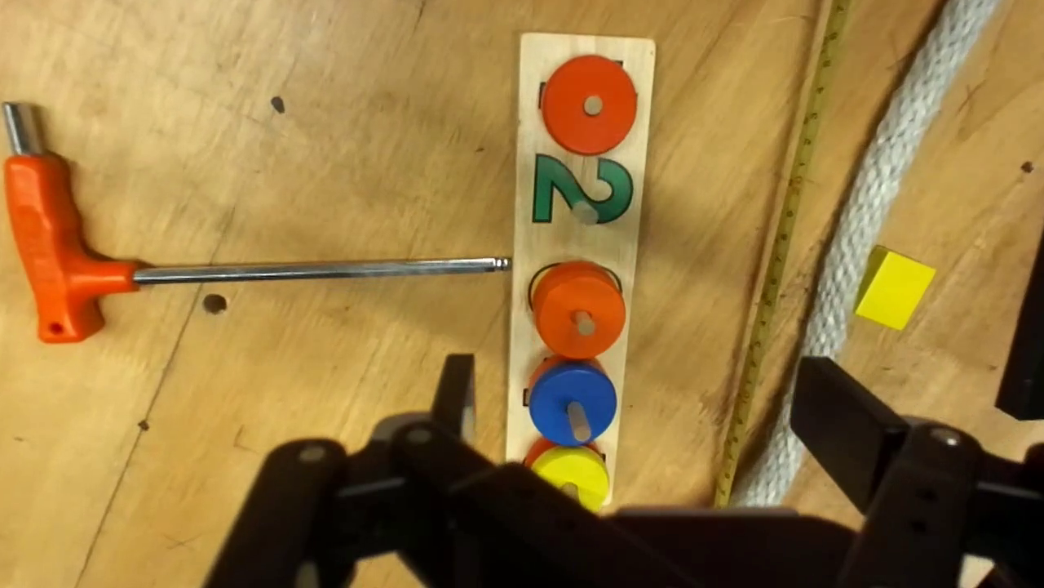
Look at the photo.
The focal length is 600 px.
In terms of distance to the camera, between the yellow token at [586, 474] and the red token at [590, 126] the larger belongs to the yellow token.
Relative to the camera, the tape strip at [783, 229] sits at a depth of ten inches.
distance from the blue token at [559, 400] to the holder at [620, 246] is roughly three inches
